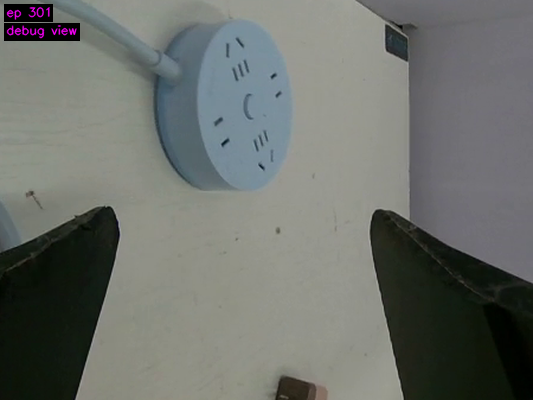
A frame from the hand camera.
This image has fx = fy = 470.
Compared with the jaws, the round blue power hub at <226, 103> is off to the left.
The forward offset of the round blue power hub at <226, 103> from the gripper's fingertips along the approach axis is 10.7 cm.
